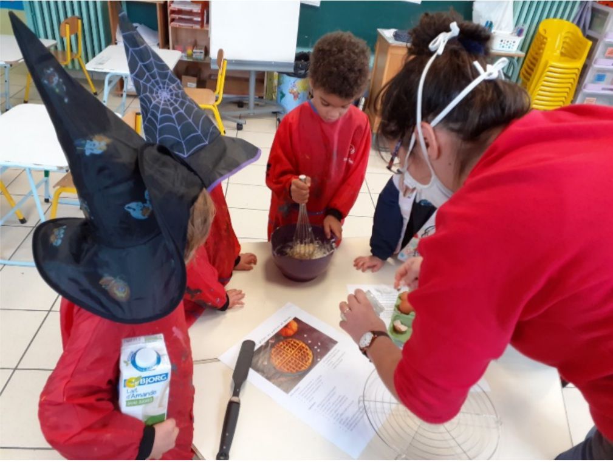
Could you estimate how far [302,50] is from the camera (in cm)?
411

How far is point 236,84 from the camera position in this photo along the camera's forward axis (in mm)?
4348

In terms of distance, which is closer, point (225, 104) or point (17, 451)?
point (17, 451)

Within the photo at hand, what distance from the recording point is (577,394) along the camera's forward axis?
176 centimetres

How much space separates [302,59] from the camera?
3.89 meters

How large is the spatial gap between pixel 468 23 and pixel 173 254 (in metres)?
0.67

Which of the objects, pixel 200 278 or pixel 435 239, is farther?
pixel 200 278

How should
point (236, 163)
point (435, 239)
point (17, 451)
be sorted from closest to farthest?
point (435, 239), point (236, 163), point (17, 451)

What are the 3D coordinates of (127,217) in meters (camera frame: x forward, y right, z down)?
(0.65, -0.27, -0.02)

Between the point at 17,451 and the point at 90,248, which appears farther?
the point at 17,451

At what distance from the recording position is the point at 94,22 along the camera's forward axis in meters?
3.91

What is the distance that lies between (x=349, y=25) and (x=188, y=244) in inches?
155

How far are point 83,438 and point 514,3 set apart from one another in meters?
4.62

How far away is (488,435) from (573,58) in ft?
13.2

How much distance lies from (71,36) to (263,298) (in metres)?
4.09

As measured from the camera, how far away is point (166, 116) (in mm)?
946

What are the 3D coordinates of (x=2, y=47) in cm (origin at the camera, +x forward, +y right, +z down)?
(312, -222, -134)

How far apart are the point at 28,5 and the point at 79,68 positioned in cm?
63

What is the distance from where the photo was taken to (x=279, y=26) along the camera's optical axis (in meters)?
3.57

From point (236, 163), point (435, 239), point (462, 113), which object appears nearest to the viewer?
point (435, 239)

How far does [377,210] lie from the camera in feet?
4.36

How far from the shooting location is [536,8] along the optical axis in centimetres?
398

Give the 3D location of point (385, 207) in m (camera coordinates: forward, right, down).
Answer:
(1.32, 0.24, -0.07)
